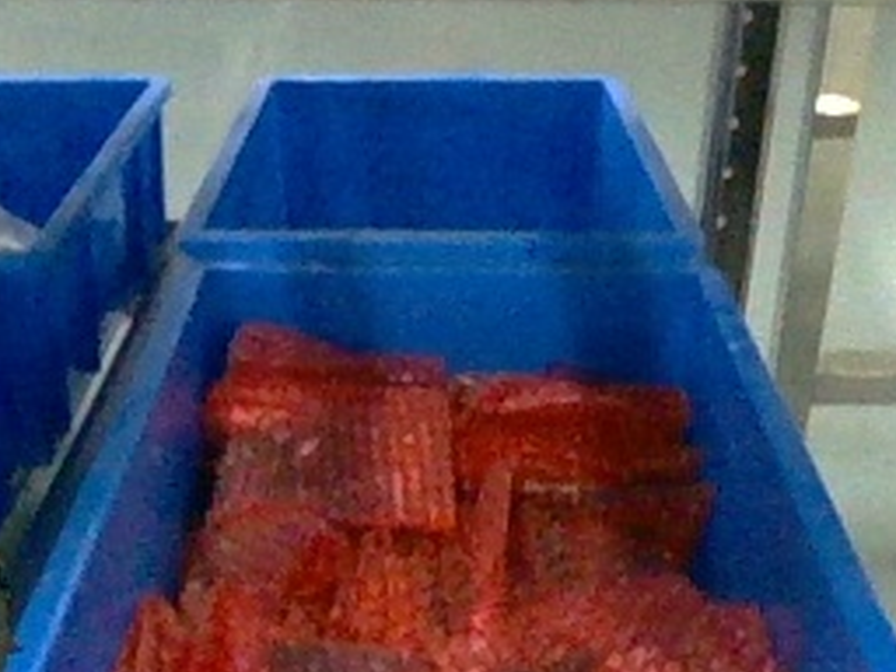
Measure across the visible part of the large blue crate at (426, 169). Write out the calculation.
Real span ≈ 33.8 cm
Opposite edges: (211, 169), (666, 169)
Span in pixels = 666 − 211 = 455 px
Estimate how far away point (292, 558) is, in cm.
72.1
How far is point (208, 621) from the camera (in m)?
0.655
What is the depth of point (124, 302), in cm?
116.6
